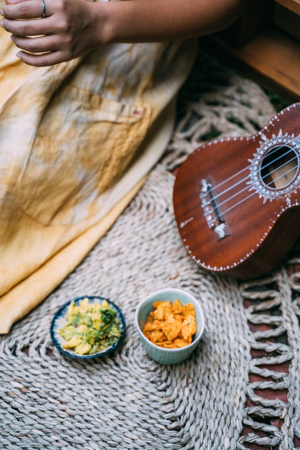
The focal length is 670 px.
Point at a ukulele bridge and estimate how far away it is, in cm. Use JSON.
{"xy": [213, 211], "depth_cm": 91.4}
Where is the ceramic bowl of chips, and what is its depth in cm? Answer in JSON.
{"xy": [169, 325], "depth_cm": 84.2}
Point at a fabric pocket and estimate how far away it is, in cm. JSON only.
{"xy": [79, 155], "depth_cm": 94.9}
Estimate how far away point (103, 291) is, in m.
0.951
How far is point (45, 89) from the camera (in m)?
0.871
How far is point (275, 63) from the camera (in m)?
1.040
